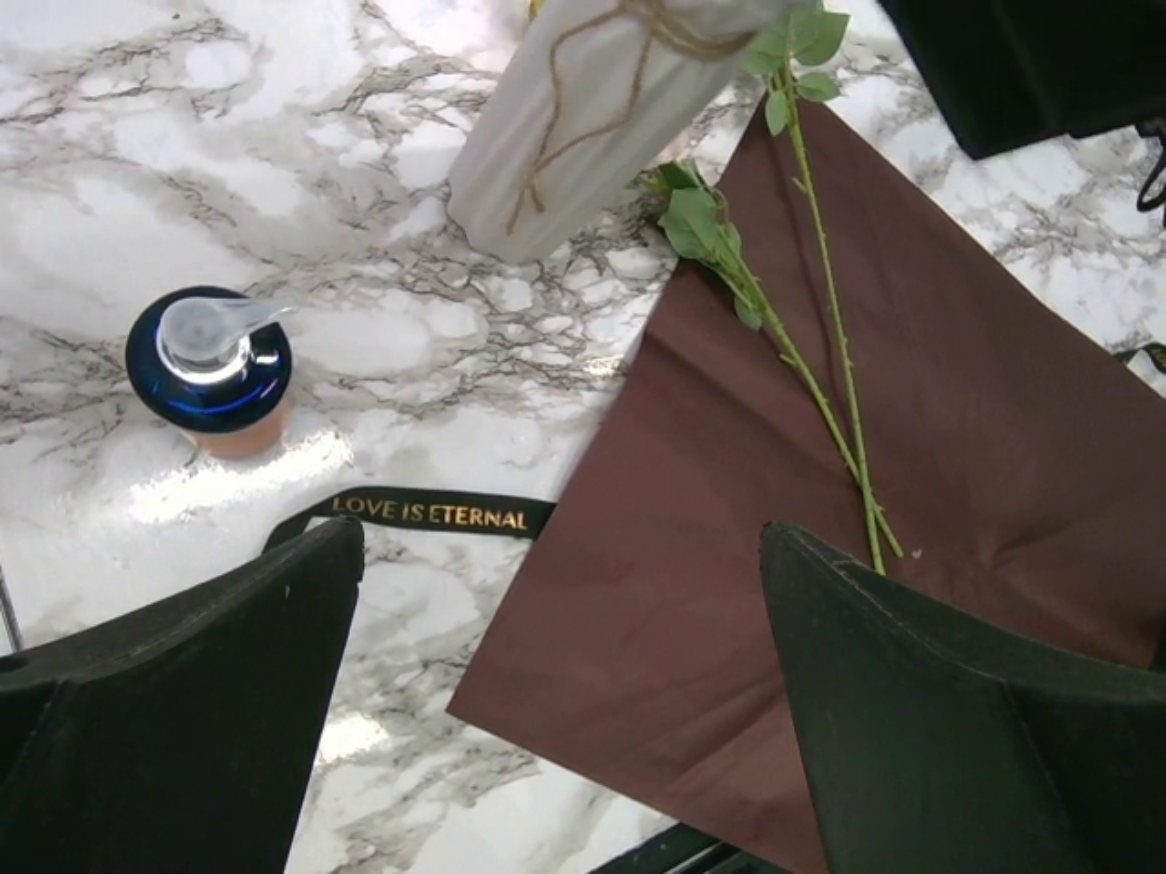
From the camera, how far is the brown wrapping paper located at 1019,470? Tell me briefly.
About 0.616 m from the camera.

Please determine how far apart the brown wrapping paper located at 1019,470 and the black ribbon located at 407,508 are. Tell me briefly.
About 0.522 m, straight-line.

